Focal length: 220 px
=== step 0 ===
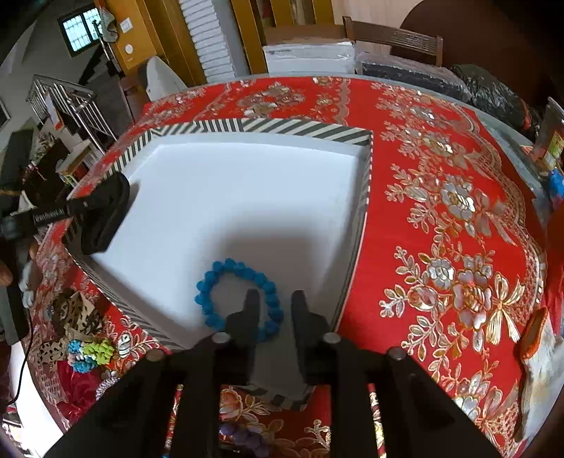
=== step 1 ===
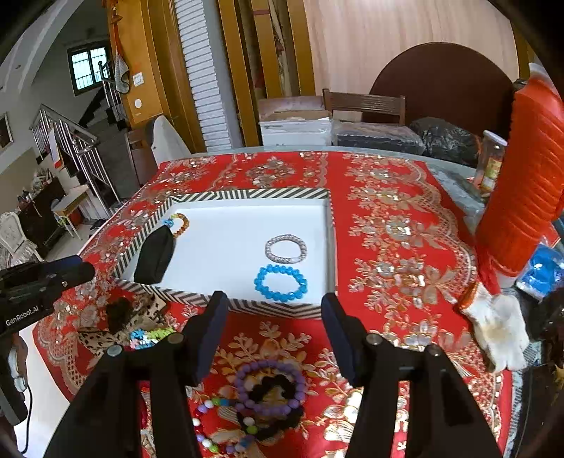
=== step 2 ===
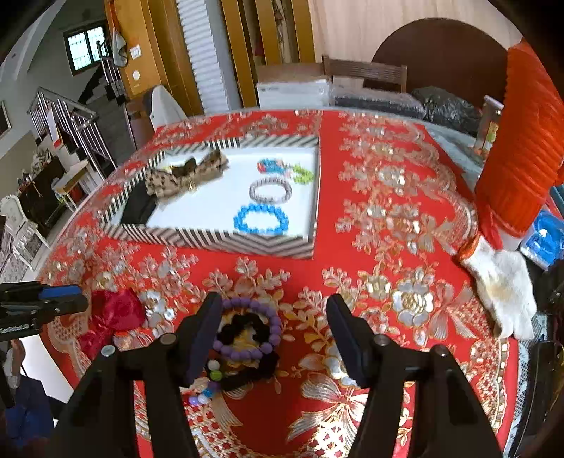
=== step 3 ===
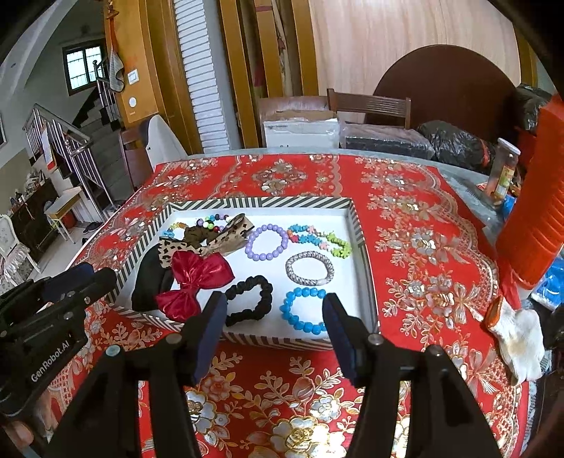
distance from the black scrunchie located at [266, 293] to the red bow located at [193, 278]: 9.4 centimetres
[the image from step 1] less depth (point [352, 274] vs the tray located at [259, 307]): the tray located at [259, 307]
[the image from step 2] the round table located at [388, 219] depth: 24.3 centimetres
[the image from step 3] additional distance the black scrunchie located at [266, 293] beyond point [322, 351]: 5.2 centimetres
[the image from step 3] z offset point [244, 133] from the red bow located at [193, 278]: 82.2 centimetres
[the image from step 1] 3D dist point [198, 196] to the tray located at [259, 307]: 28.5 centimetres
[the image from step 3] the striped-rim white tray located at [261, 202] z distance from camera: 35.3 centimetres
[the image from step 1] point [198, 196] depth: 41.8 centimetres
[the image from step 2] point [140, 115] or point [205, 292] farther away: point [140, 115]
